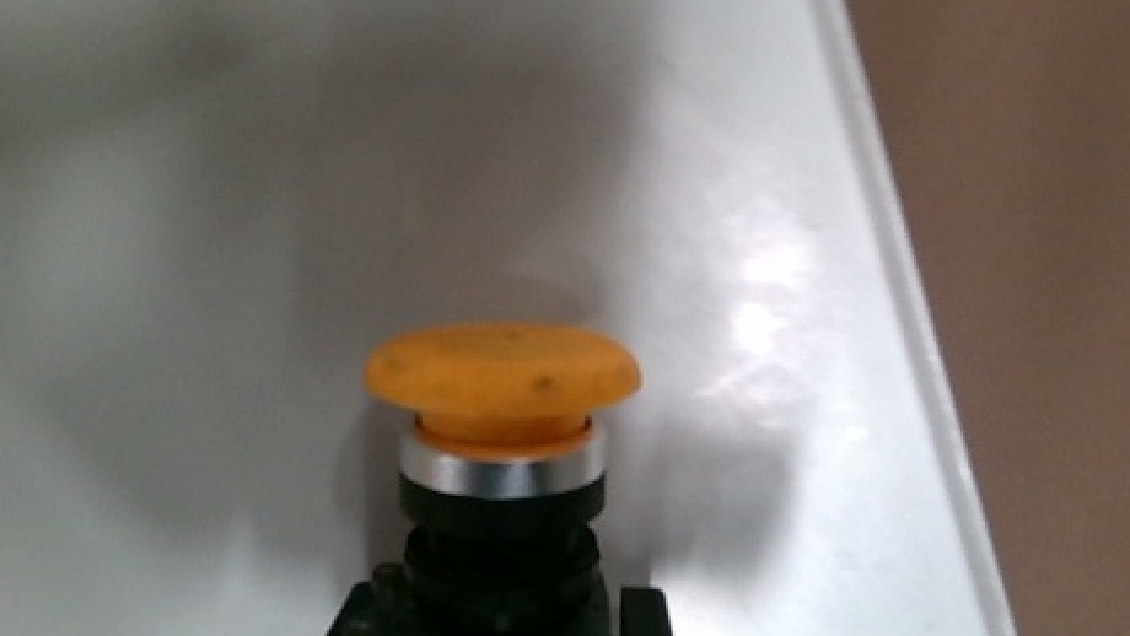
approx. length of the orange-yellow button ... 40 mm.
